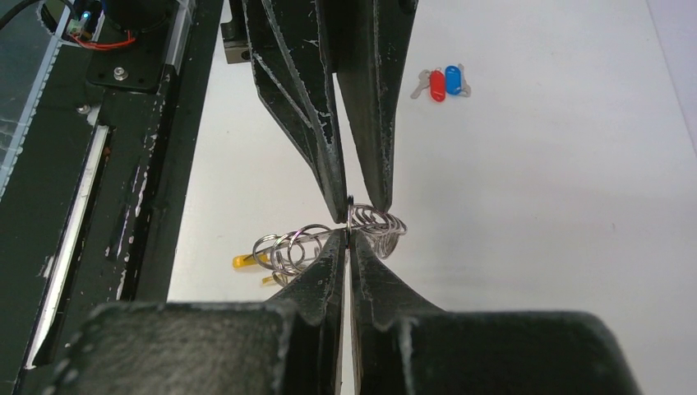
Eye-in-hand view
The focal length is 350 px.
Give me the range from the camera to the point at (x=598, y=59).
roughly 551 millimeters
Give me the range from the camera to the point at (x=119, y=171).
roughly 356 millimeters
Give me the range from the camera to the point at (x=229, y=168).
roughly 381 millimeters
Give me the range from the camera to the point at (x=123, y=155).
roughly 363 millimeters
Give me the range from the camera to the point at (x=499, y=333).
roughly 33 millimeters
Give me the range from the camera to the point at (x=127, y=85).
roughly 381 millimeters
